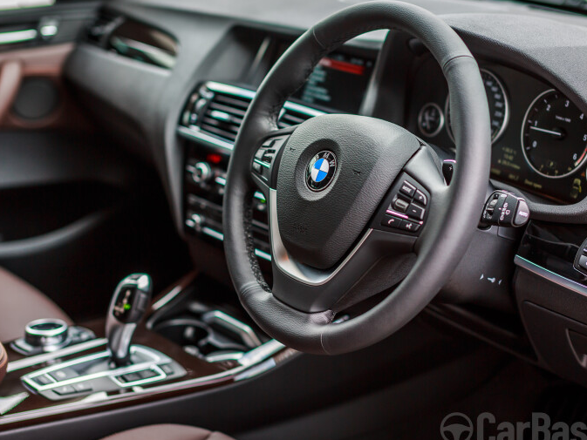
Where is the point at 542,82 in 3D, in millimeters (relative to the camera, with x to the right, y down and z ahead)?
(393, -218, 1256)

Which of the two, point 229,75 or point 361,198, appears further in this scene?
point 229,75

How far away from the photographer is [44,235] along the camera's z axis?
8.08 ft

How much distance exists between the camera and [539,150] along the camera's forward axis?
1.28m

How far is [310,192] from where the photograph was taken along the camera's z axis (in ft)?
3.69

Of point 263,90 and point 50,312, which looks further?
point 50,312

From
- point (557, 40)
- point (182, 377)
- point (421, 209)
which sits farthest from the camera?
point (182, 377)

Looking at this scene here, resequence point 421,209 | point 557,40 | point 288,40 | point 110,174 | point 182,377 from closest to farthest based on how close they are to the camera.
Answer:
point 421,209
point 557,40
point 182,377
point 288,40
point 110,174

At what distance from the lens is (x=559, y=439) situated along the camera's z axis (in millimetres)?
1697

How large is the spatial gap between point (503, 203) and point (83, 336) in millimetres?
982

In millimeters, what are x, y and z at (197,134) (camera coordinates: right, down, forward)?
(-224, -199, 1866)

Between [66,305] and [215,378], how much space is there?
1.02 meters

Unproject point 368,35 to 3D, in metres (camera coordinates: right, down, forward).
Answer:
(0.14, -0.36, 1.54)

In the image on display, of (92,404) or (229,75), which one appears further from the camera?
(229,75)

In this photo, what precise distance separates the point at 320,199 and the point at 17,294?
1037mm

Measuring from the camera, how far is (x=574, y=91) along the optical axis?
1.16 m

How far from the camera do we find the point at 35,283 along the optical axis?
2399mm

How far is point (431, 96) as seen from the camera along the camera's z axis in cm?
141

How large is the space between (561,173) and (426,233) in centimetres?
37

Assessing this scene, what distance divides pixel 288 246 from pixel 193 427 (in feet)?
1.49

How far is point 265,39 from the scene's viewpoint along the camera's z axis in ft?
6.28

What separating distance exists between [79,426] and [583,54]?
1.03 meters

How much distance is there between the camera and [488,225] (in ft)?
3.71
